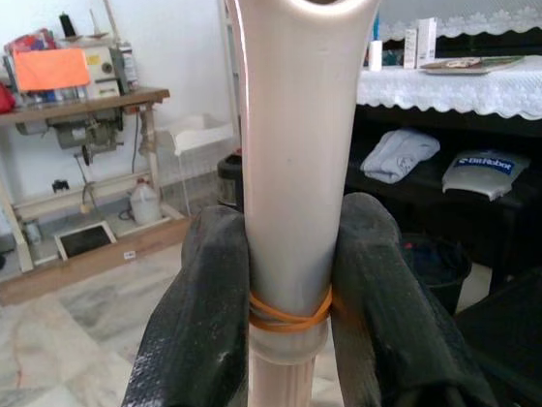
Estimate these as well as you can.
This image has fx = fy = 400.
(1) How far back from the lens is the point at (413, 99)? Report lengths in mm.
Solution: around 1183 millimeters
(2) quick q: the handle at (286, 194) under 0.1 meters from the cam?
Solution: yes
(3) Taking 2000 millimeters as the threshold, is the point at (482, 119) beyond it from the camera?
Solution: no
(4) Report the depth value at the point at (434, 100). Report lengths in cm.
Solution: around 114.0 centimeters
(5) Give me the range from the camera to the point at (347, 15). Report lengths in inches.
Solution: around 2.5 inches
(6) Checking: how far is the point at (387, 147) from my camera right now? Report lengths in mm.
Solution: around 1235 millimeters
